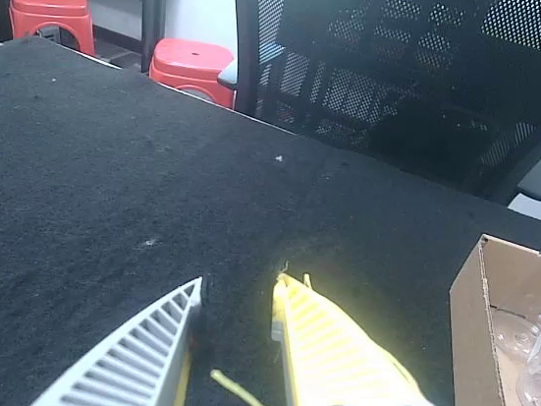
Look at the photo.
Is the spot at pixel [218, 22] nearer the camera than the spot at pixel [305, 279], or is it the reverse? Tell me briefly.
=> That's the spot at pixel [305, 279].
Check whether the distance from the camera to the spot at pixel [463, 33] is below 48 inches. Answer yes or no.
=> yes
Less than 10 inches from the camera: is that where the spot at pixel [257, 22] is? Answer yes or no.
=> no
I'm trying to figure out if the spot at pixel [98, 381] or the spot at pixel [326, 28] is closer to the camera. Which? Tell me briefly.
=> Going with the spot at pixel [98, 381].
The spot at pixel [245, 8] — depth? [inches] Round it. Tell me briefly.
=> I'd say 23 inches.
